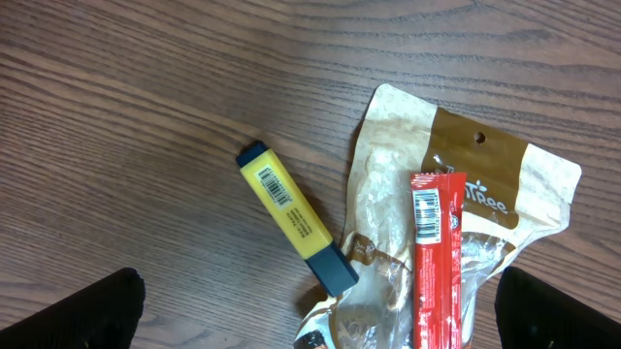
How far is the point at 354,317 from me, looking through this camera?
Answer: Depth: 21.9 centimeters.
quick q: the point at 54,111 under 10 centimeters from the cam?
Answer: No
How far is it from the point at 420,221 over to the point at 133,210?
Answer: Best guess: 19.6 centimeters.
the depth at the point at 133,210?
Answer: Around 22.4 centimeters.
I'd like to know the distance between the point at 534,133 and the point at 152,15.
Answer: ~26.7 centimeters
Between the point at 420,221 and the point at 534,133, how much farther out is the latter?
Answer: It's 3.2 centimeters farther away.
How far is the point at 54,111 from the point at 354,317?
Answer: 24.7 centimeters
